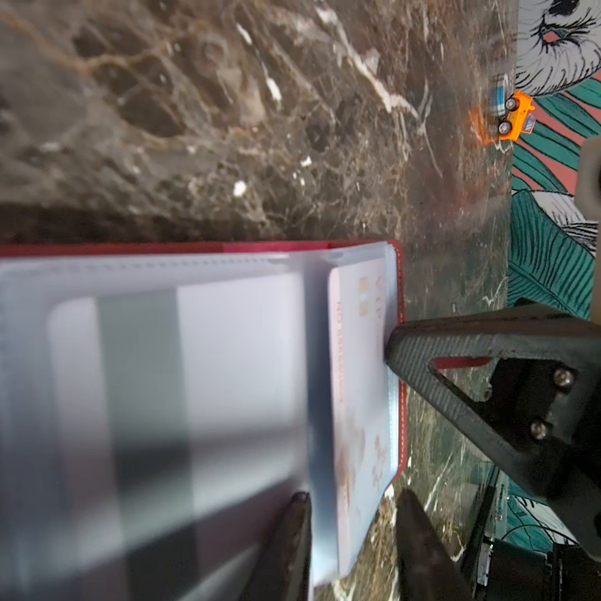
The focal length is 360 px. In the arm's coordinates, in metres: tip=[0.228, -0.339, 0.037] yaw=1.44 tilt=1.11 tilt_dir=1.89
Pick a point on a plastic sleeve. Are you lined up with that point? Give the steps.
Plastic sleeve: at (319, 340)
Going straight down, the gripper lands at: (318, 497)
Offset right in the picture ≈ 0.002 m
Offset up in the picture ≈ 0.042 m
Picture right, in the arm's axes = (cos(yaw), sin(yaw)) = (cos(1.44), sin(1.44)) = (0.130, 0.991)
Picture up, in the arm's axes = (-sin(yaw), cos(yaw)) = (-0.991, 0.130)
Move = offset right · picture right + offset up · picture up = 0.002 · (0.130, 0.991) + 0.042 · (-0.991, 0.130) = (-0.041, 0.007) m
Goal = tip + move = (0.228, -0.339) + (-0.041, 0.007) = (0.187, -0.332) m
Distance to move = √((-0.041)² + 0.007²) = 0.042 m
Lined up (within 0.02 m)? 0.042 ≥ 0.02, so no
